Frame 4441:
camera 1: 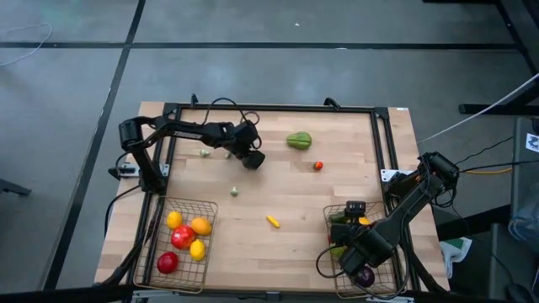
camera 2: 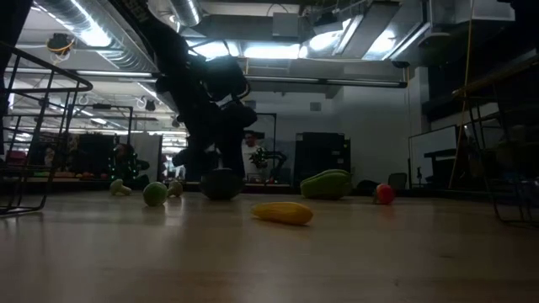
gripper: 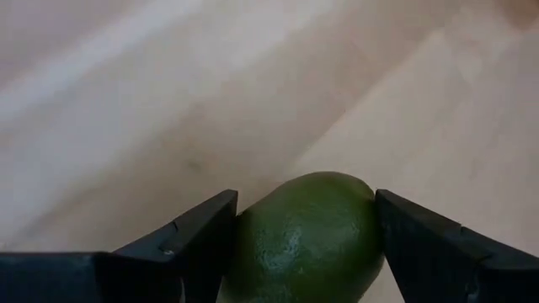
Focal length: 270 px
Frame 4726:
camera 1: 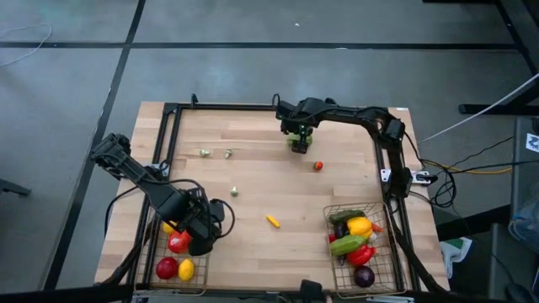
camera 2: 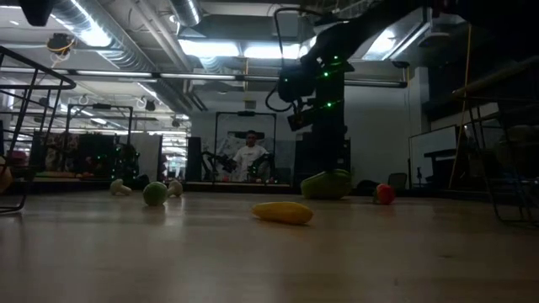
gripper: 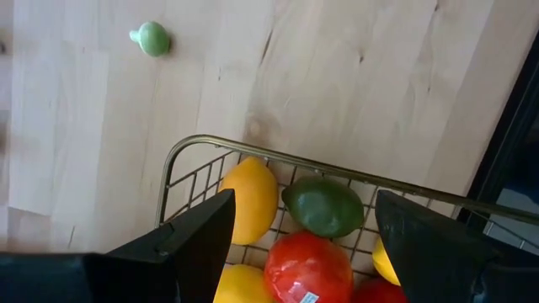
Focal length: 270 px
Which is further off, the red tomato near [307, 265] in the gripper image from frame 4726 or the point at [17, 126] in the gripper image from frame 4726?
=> The point at [17, 126] in the gripper image from frame 4726.
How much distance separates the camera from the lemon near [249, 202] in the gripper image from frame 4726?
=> 0.229 meters.
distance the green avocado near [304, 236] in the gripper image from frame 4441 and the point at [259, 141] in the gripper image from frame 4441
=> 0.048 meters.
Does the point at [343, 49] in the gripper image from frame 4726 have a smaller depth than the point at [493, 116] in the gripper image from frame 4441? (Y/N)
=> N.
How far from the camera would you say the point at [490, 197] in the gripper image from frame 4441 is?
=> 0.178 meters.
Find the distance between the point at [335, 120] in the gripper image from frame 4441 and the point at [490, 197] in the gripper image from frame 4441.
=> 0.130 meters.
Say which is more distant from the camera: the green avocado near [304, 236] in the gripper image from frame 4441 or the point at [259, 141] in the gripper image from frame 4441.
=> The point at [259, 141] in the gripper image from frame 4441.
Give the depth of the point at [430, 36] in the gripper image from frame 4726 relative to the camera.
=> 0.247 meters.
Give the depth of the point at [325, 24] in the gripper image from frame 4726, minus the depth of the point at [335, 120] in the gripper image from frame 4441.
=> 0.114 meters.
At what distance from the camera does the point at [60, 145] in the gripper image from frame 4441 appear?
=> 0.095 meters.
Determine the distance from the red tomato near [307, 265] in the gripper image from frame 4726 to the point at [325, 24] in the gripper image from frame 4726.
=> 0.215 meters.
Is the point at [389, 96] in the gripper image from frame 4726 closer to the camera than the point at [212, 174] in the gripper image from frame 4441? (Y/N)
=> N.
